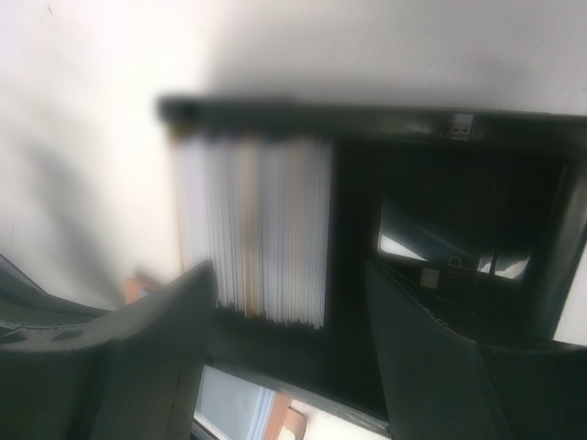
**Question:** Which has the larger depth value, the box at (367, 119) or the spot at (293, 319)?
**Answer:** The spot at (293, 319).

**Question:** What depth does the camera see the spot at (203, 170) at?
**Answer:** About 16.0 centimetres.

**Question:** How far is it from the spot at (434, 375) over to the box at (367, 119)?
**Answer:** About 7.0 centimetres.

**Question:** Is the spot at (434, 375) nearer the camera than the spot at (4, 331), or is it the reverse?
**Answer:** The spot at (434, 375).

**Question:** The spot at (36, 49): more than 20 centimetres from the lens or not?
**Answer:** Yes.

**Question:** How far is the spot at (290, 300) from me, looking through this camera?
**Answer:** About 16.7 centimetres.

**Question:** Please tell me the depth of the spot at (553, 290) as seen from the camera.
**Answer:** About 10.9 centimetres.

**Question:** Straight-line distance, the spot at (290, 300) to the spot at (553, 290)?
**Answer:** About 10.1 centimetres.

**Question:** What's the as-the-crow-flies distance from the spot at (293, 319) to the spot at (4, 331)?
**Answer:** About 20.9 centimetres.

